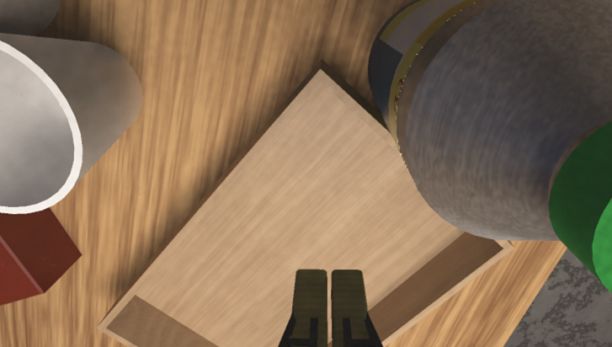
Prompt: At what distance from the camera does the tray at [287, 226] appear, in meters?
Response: 0.247 m.

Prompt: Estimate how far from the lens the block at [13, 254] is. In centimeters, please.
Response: 22.1 cm.

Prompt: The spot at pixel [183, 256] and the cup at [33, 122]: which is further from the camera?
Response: The spot at pixel [183, 256].

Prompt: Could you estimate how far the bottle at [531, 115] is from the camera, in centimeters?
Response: 7.6 cm.

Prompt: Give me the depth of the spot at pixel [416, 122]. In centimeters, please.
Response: 10.0 cm.

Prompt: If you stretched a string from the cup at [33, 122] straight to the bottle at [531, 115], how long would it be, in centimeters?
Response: 22.3 cm.

